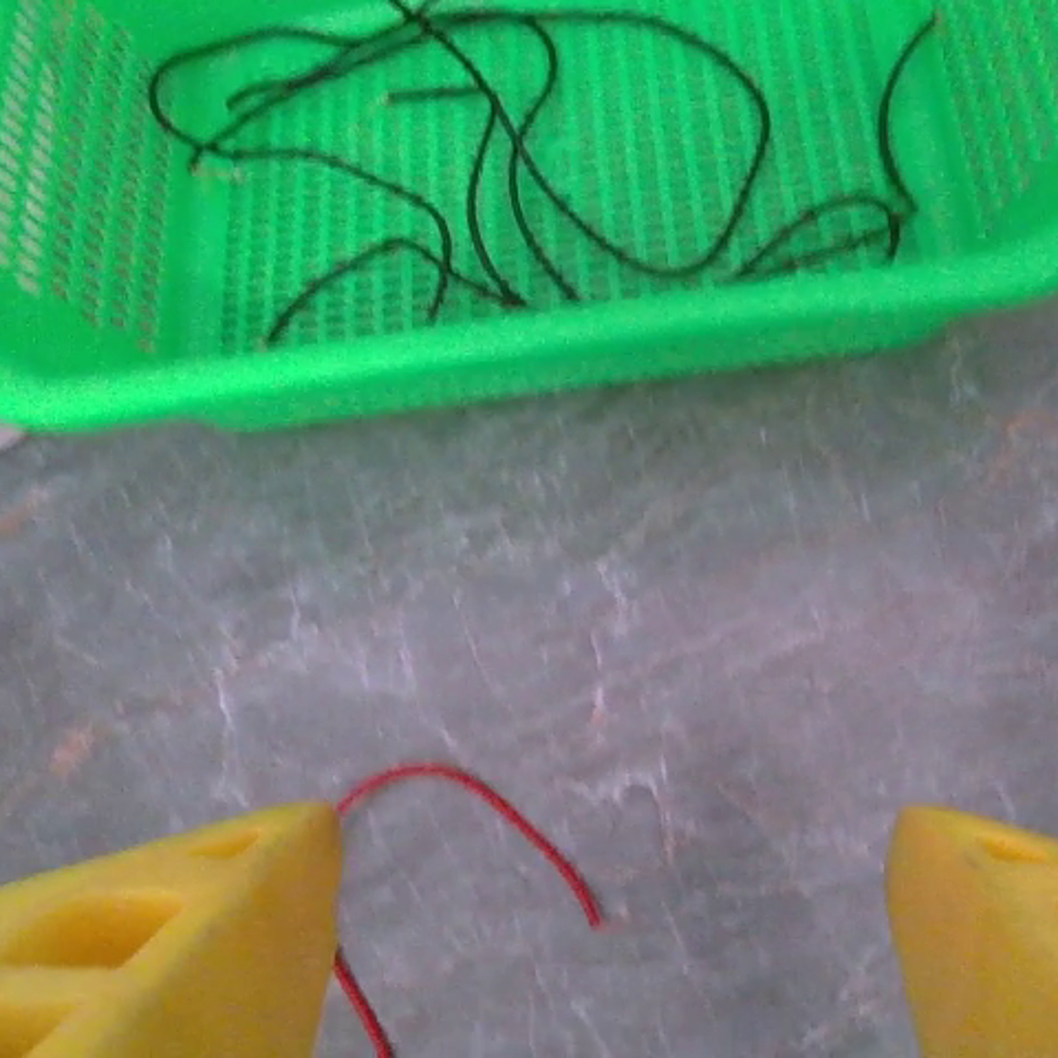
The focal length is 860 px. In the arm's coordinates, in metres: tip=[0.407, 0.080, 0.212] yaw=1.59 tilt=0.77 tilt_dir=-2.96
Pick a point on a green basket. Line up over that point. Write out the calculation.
Green basket: pixel (563, 344)
Spot straight below the gripper: (709, 810)
Gap right in the picture: about -0.029 m
Gap up in the picture: about 0.116 m
Picture right, in the arm's axes = (cos(yaw), sin(yaw)) = (cos(1.59), sin(1.59)) = (-0.019, 1.000)
Picture up, in the arm's axes = (-sin(yaw), cos(yaw)) = (-1.000, -0.019)
Move = gap right * picture right + gap up * picture up = -0.029 * (-0.019, 1.000) + 0.116 * (-1.000, -0.019) = (-0.115, -0.031) m
Goal = tip + move = (0.407, 0.080) + (-0.115, -0.031) = (0.292, 0.049) m
Length of the move = sqrt((-0.115)^2 + (-0.031)^2) = 0.119 m
Lined up before moving (within 0.02 m)? 0.119 >= 0.02, so no
